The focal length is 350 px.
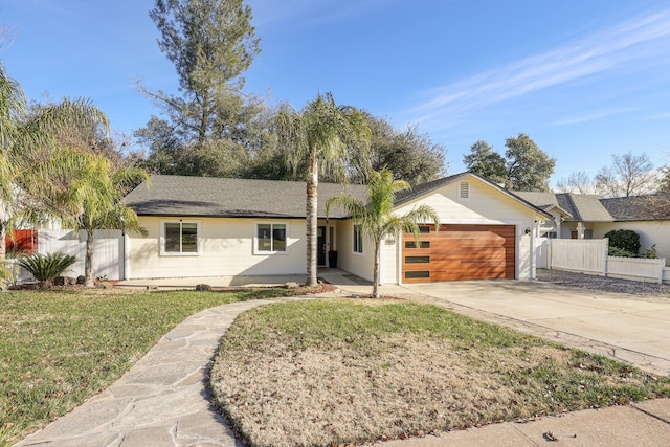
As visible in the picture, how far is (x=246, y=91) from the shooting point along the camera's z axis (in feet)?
88.6

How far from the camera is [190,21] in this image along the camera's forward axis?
84.7 ft

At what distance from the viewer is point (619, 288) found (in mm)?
11492

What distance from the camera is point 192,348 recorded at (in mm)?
5281

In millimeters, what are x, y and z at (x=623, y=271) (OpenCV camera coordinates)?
(11408, 1905, 13695)

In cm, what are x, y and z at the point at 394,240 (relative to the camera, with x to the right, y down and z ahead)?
(208, 59, 1219)

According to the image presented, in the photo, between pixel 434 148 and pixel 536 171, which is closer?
pixel 434 148

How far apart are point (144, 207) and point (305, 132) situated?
6.84 metres

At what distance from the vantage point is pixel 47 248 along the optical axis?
12.2 meters

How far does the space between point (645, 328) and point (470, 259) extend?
21.5 ft

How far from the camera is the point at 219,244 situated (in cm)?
1360

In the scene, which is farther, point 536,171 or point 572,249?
point 536,171

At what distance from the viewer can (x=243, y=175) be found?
23.8 meters

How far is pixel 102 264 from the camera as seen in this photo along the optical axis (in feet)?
40.7

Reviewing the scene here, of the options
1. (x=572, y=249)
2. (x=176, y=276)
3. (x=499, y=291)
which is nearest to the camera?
(x=499, y=291)

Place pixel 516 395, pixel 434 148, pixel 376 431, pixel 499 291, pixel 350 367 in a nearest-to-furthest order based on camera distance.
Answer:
pixel 376 431 < pixel 516 395 < pixel 350 367 < pixel 499 291 < pixel 434 148

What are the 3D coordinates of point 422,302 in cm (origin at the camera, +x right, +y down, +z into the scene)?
(231, 208, 916)

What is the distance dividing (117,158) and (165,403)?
24112 millimetres

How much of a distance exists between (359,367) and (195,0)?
2988 cm

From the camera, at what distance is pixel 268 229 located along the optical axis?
1420 centimetres

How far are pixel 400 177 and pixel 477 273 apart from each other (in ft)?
47.5

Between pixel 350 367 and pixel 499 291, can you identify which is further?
pixel 499 291

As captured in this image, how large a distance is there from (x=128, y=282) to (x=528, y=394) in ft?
41.1
